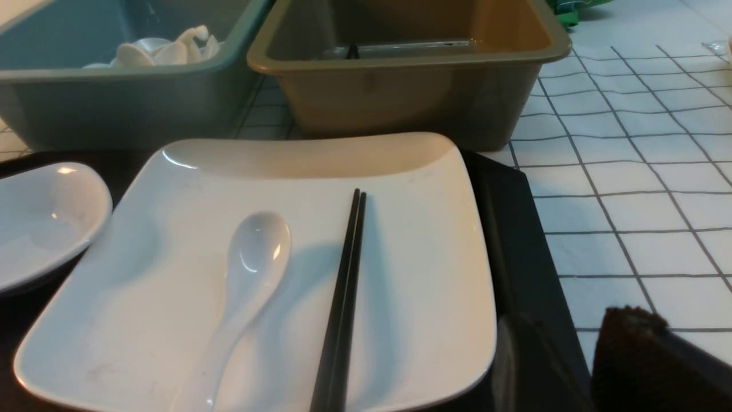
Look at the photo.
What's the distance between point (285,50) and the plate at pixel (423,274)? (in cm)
23.7 centimetres
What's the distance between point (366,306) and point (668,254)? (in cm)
19.0 centimetres
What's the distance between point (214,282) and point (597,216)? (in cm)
25.5 centimetres
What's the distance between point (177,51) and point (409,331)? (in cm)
40.3 centimetres
